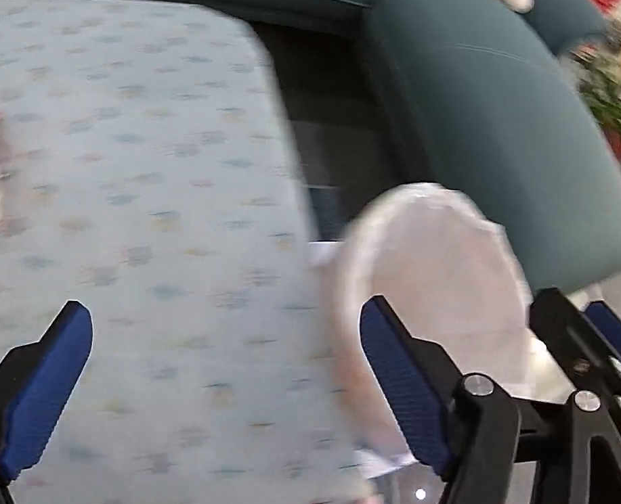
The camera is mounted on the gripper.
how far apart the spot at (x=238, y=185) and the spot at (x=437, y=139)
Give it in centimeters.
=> Approx. 49.6 centimeters
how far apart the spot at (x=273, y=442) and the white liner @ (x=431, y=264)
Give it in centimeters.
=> Approx. 30.6 centimeters
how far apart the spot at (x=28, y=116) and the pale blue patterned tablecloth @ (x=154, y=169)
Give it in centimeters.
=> Approx. 12.8 centimeters
